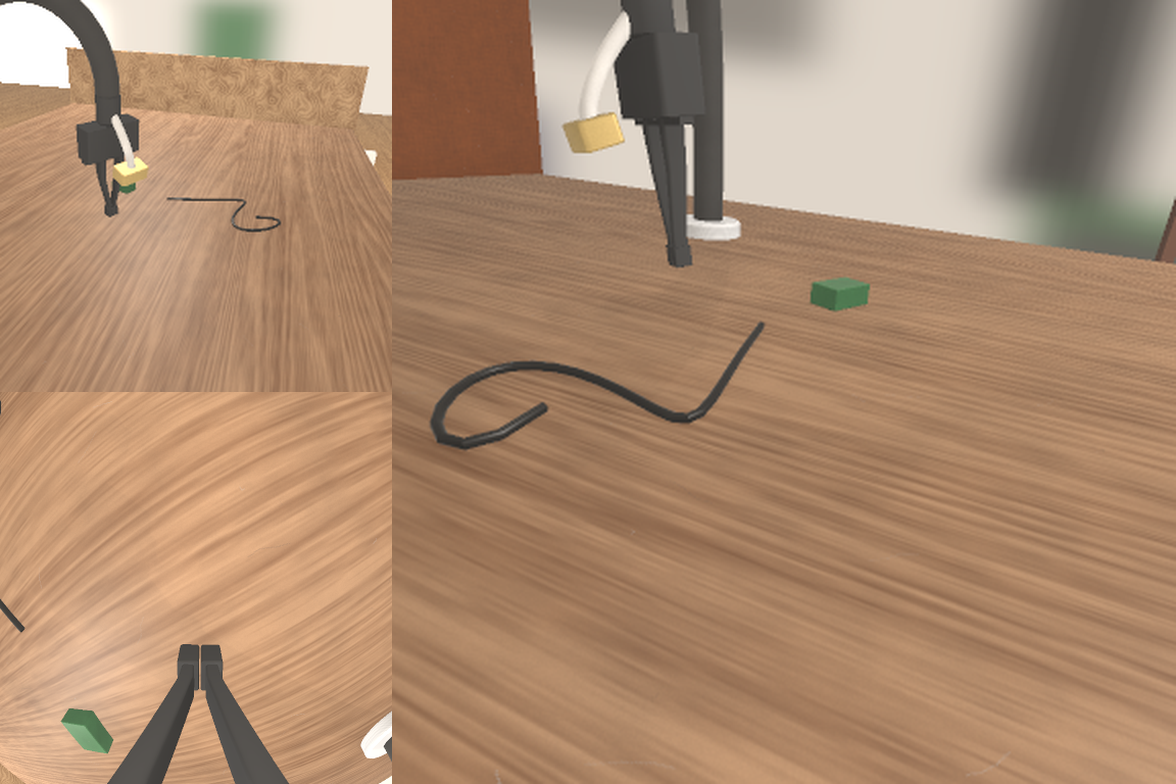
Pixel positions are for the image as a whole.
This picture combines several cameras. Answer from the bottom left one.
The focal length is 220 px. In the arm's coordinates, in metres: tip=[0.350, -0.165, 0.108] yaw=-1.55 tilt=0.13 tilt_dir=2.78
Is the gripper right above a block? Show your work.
Block: pixel (87, 730)
Spot straight below the gripper: (201, 640)
Offset right in the picture ≈ -0.097 m
Offset up in the picture ≈ -0.092 m
Picture right, in the arm's axes = (cos(yaw), sin(yaw)) = (cos(-1.55), sin(-1.55)) = (0.021, -1.000)
Picture up, in the arm's axes = (-sin(yaw), cos(yaw)) = (1.000, 0.021)
Move = offset right * picture right + offset up * picture up = -0.097 * (0.021, -1.000) + (-0.092) * (1.000, 0.021) = (-0.094, 0.095) m
Goal = tip + move = (0.350, -0.165) + (-0.094, 0.095) = (0.256, -0.070) m
Length of the move = sqrt((-0.094)^2 + 0.095^2) = 0.134 m
Lined up (within 0.02 m)? 0.134 >= 0.02, so no
